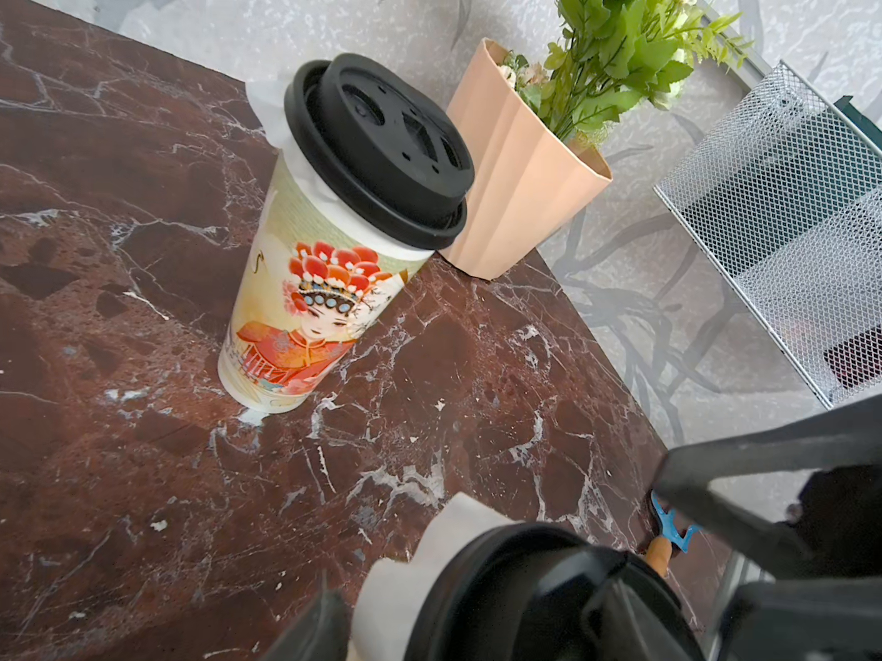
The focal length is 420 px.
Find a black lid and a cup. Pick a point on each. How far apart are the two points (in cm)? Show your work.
Black lid: at (379, 141), depth ~ 15.9 cm
Cup: at (370, 185), depth ~ 16.4 cm
Difference across the image ~ 1.4 cm
Depth difference = 16.4 - 15.9 = 0.5 cm
Straight-line distance = sqrt(difference across the image**2 + depth difference**2) = sqrt(1.4**2 + 0.5**2) = 1.5 cm
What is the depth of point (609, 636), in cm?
8.3
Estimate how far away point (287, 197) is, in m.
0.178
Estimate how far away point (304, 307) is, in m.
0.205
